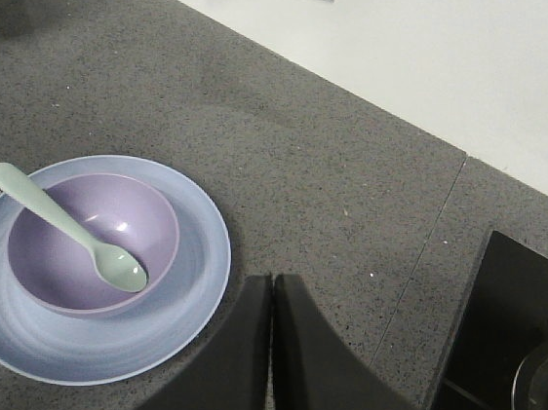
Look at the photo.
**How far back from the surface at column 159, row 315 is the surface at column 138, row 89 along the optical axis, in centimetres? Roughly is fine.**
18 centimetres

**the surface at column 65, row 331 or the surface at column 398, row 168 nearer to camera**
the surface at column 65, row 331

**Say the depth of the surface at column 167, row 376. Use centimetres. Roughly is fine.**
39 centimetres

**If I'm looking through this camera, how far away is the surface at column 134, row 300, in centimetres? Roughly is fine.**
39 centimetres

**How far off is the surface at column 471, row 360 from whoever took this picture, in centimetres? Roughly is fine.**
44 centimetres

